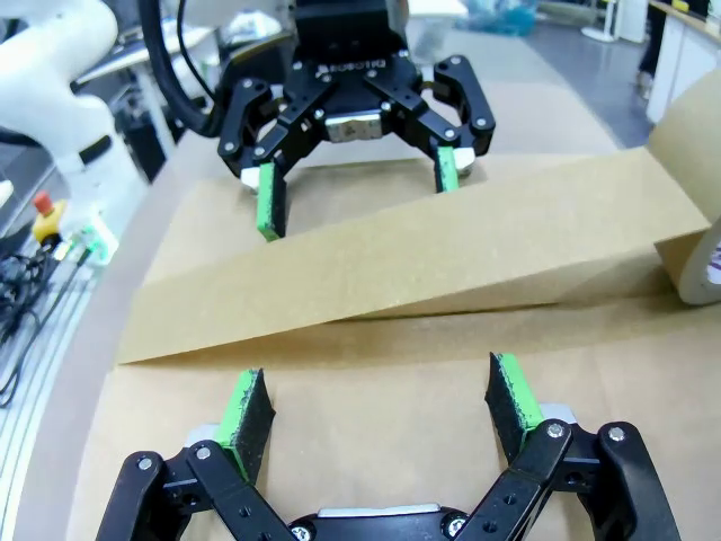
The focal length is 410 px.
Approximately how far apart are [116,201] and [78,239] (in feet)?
0.33

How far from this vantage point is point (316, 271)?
0.17 m

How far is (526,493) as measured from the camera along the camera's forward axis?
0.07 meters

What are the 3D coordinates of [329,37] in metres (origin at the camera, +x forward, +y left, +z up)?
(0.201, 0.018, 0.134)

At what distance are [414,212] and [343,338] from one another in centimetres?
6.1

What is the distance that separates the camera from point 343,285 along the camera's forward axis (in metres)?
0.16

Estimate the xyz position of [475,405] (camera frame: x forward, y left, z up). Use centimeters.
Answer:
(13.7, -4.1, -4.5)

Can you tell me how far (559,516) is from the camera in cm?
10.4

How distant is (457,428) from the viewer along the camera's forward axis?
0.13m

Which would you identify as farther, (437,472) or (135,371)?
(135,371)

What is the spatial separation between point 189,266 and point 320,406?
113 millimetres

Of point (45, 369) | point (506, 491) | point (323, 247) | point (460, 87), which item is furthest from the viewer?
point (45, 369)

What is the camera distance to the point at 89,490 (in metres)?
0.12

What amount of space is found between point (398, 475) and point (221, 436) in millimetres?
58

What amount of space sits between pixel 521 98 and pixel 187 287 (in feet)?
1.78

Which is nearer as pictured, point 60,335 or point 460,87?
point 460,87

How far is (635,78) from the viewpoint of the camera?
8.303 ft

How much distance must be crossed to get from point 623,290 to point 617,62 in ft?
12.99

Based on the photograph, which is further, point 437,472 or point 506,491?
point 437,472

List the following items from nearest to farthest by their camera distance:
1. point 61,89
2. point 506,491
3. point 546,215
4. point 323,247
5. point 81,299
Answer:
point 506,491, point 546,215, point 323,247, point 61,89, point 81,299

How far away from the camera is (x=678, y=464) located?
10.6cm

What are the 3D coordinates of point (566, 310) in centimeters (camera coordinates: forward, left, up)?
(16.9, -9.2, -1.4)

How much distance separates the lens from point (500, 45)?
2.89 metres
